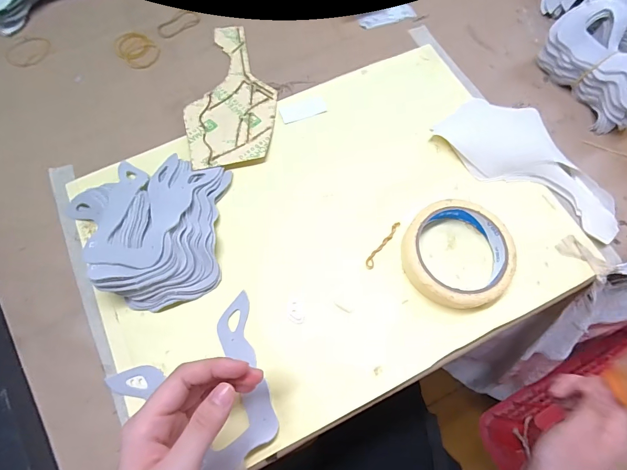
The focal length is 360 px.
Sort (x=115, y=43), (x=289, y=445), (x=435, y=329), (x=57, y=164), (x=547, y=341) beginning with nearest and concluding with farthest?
(x=289, y=445)
(x=435, y=329)
(x=57, y=164)
(x=115, y=43)
(x=547, y=341)

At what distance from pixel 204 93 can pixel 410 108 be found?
231 mm

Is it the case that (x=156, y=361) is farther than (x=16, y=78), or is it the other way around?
(x=16, y=78)

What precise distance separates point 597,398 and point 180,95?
0.507 meters

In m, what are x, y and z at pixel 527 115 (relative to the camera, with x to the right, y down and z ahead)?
(0.227, -0.126, 0.379)

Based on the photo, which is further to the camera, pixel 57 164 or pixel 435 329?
pixel 57 164

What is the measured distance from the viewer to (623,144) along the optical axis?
15.05 inches

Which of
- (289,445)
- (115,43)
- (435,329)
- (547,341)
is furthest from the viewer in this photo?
(547,341)

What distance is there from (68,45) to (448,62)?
17.41 inches

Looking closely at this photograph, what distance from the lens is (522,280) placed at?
1.084 ft

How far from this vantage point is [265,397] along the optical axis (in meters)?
0.294

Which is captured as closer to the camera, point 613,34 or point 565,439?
point 565,439

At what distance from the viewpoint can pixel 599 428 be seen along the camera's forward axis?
11.80 inches

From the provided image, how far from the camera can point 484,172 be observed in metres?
0.365

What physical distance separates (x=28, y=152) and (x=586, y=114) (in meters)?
0.600

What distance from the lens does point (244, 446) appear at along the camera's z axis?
28.0cm

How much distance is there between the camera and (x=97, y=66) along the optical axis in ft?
1.356

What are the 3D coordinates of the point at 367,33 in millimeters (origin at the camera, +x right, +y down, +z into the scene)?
(65, -244, 433)

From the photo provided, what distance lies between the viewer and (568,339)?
17.82 inches

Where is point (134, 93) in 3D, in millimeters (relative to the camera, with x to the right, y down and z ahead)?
(-205, -162, 409)

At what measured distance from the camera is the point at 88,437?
28.8 cm

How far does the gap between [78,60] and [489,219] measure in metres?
0.478

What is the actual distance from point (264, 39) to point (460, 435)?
993mm
